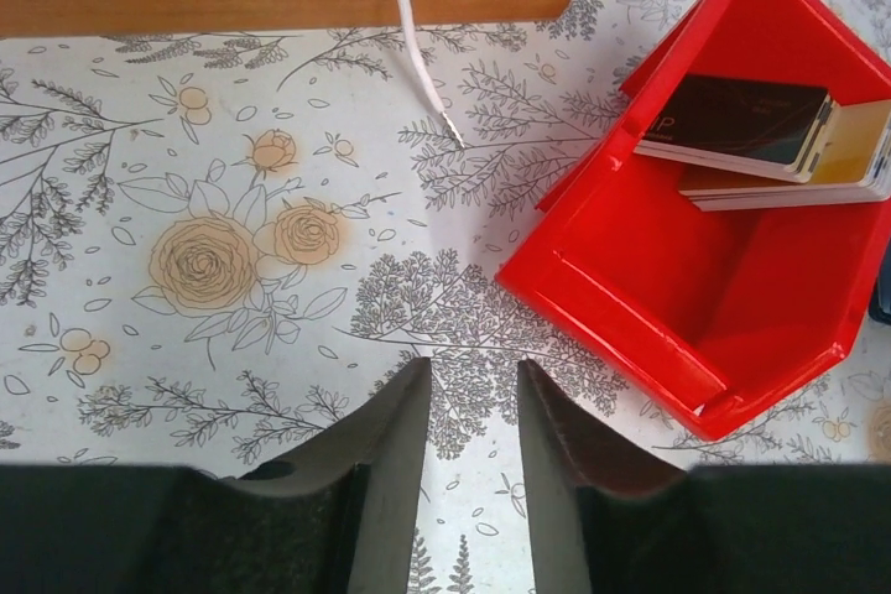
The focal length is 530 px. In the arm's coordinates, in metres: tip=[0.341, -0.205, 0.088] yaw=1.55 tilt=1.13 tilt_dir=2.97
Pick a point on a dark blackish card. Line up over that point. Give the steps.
Dark blackish card: at (729, 116)
Spot straight below the gripper: (418, 390)
Error right in the picture ≈ 0.138 m
Error up in the picture ≈ 0.131 m
Picture right, in the arm's axes = (cos(yaw), sin(yaw)) = (cos(1.55), sin(1.55)) = (0.021, 1.000)
Picture up, in the arm's axes = (-sin(yaw), cos(yaw)) = (-1.000, 0.021)
Move = error right × picture right + error up × picture up = 0.138 × (0.021, 1.000) + 0.131 × (-1.000, 0.021) = (-0.128, 0.141) m
Goal = tip + move = (0.341, -0.205) + (-0.128, 0.141) = (0.213, -0.064) m
Length of the move = √((-0.128)² + 0.141²) = 0.190 m
Lined up before the move (within 0.02 m)? 0.190 ≥ 0.02, so no
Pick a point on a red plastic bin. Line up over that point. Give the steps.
Red plastic bin: at (714, 300)
Spot straight below the gripper: (418, 390)
Error right in the picture ≈ 0.154 m
Error up in the picture ≈ 0.050 m
Picture right, in the arm's axes = (cos(yaw), sin(yaw)) = (cos(1.55), sin(1.55)) = (0.021, 1.000)
Picture up, in the arm's axes = (-sin(yaw), cos(yaw)) = (-1.000, 0.021)
Move = error right × picture right + error up × picture up = 0.154 × (0.021, 1.000) + 0.050 × (-1.000, 0.021) = (-0.047, 0.155) m
Goal = tip + move = (0.341, -0.205) + (-0.047, 0.155) = (0.294, -0.050) m
Length of the move = √((-0.047)² + 0.155²) = 0.162 m
Lined up before the move (within 0.02 m)? 0.162 ≥ 0.02, so no
